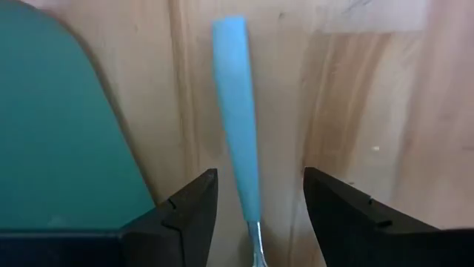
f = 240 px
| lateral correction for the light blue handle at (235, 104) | Left. |
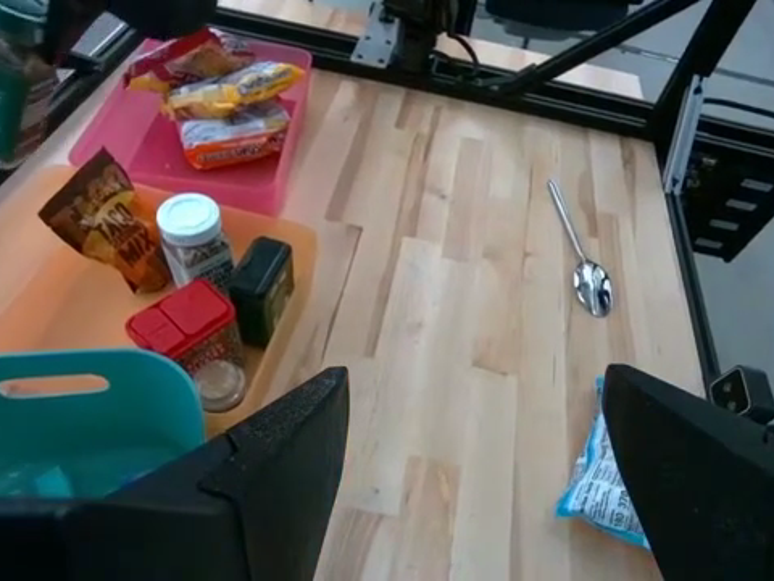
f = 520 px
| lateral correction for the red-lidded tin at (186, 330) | Left. |
